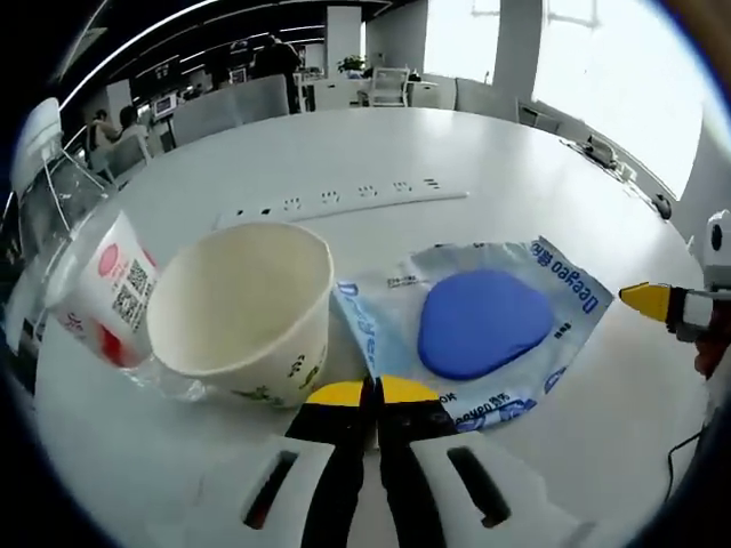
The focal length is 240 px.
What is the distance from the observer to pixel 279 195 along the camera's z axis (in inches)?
10.10

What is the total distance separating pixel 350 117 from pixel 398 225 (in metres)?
0.49

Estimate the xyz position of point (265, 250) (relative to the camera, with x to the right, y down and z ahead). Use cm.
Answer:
(-4.6, -0.9, 9.6)

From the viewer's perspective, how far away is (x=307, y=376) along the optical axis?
3.44 inches

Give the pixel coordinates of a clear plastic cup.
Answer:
[104, 292]

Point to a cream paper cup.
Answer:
[246,315]

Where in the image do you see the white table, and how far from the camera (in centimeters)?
[377,147], 36.5 centimeters

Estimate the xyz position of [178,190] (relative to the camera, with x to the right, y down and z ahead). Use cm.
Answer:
(-32.8, -13.8, 29.4)

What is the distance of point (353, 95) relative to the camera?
2364 millimetres

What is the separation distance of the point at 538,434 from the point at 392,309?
129 mm

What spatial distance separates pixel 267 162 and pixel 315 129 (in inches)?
7.57

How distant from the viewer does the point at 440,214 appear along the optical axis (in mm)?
237

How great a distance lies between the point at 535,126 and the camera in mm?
1338

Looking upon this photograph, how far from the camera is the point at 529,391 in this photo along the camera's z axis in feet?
0.37

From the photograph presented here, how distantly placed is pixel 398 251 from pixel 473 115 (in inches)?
32.65

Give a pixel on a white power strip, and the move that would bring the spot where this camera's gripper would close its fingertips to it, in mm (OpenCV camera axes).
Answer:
(342, 202), offset (-30, -123, 121)

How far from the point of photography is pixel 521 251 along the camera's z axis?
18.7 centimetres

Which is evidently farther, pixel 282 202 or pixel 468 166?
pixel 468 166

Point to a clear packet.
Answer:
(480, 327)

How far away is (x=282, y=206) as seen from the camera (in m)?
0.24

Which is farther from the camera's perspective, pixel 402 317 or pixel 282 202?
pixel 282 202

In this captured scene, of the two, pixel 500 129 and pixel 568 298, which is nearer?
pixel 568 298
